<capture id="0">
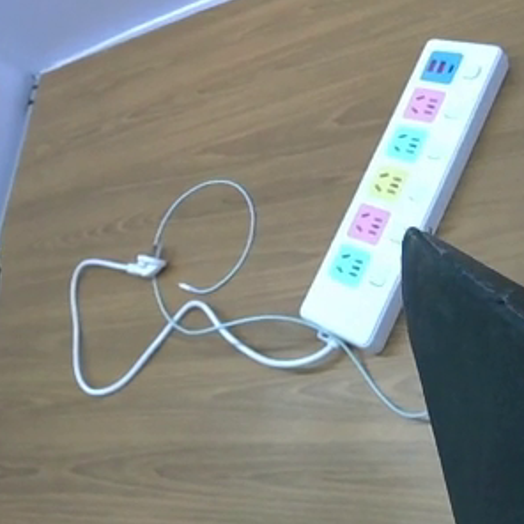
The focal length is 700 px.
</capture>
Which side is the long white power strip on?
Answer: Right
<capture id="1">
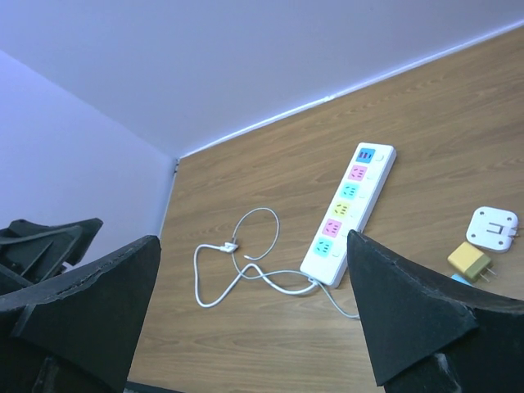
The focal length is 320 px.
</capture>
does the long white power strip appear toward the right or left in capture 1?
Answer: Right
